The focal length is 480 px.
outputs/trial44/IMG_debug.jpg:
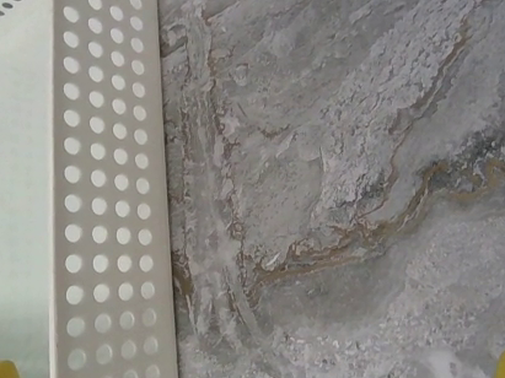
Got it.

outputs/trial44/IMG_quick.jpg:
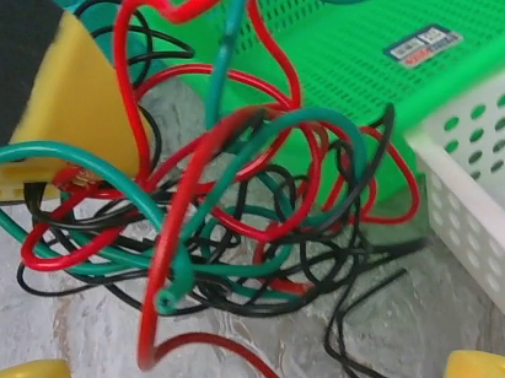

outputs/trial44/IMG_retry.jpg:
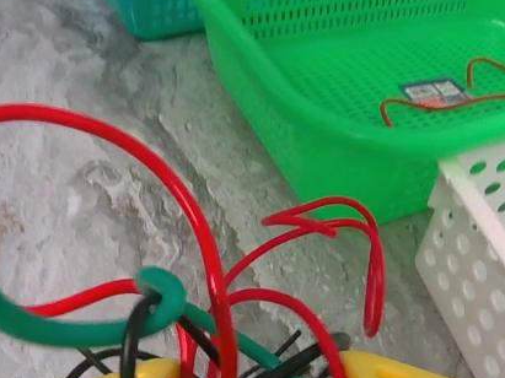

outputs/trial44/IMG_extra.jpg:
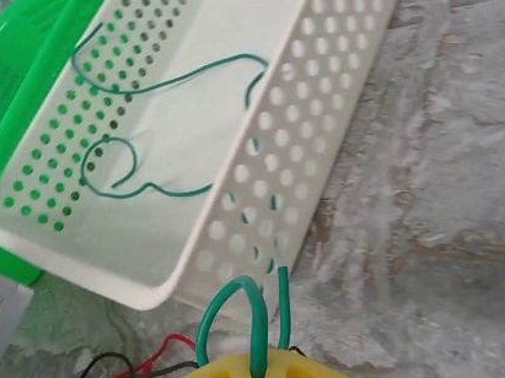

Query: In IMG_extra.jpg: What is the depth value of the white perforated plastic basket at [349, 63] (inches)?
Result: 11.2 in
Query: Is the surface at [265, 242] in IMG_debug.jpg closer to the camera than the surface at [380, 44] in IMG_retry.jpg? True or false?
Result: True
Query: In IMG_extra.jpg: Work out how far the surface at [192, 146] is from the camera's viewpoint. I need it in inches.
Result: 14.9 in
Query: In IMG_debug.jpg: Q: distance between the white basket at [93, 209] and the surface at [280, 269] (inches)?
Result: 3.9 in
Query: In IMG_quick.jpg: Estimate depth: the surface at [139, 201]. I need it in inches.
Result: 3.7 in
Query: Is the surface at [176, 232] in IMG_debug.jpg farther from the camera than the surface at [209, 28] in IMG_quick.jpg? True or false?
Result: False
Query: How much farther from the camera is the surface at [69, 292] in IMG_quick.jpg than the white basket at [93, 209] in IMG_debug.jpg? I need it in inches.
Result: 2.7 in
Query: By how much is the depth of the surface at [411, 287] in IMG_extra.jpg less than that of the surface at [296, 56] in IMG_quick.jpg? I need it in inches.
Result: 7.6 in
